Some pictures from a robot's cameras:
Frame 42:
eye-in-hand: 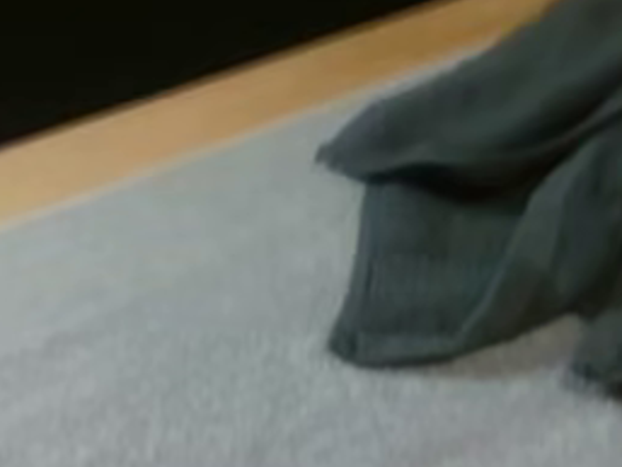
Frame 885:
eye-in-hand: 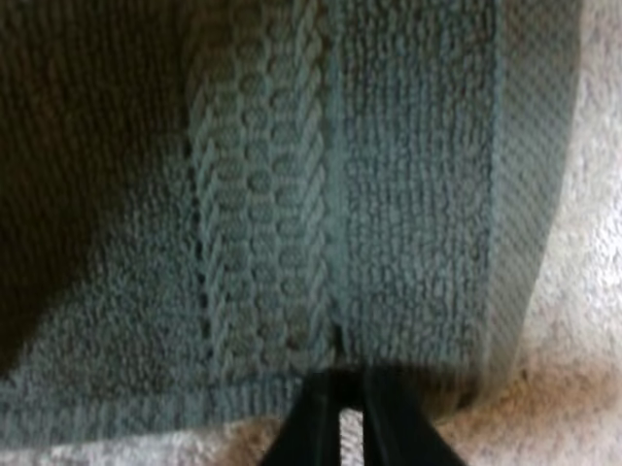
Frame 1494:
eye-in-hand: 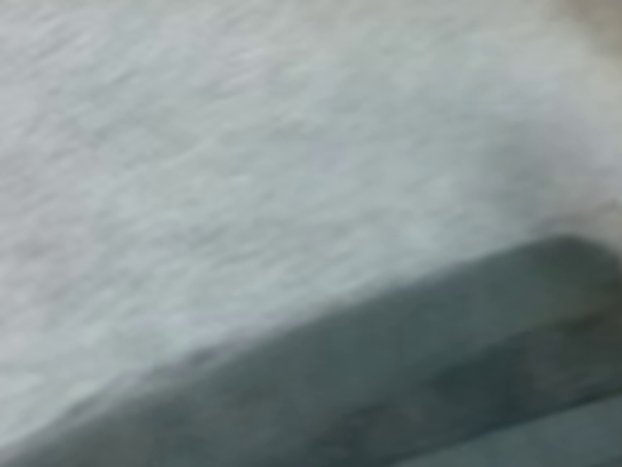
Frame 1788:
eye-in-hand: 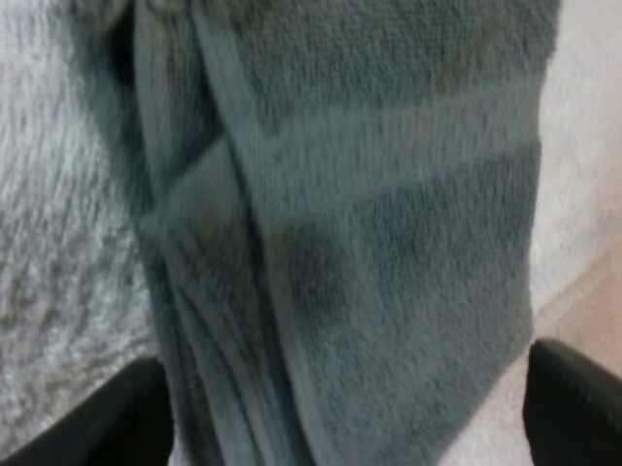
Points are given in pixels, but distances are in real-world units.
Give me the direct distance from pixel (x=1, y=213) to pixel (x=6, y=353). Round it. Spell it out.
Three centimetres.
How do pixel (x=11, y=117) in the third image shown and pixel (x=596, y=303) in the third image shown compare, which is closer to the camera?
Pixel (x=11, y=117) in the third image shown.
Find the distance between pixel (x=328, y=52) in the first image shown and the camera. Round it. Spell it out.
Seventy centimetres.
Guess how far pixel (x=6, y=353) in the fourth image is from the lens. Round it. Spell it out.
Eleven centimetres.
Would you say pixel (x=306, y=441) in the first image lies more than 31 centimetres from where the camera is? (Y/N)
Y.
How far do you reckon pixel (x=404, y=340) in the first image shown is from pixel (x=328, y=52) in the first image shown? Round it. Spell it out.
Twenty centimetres.
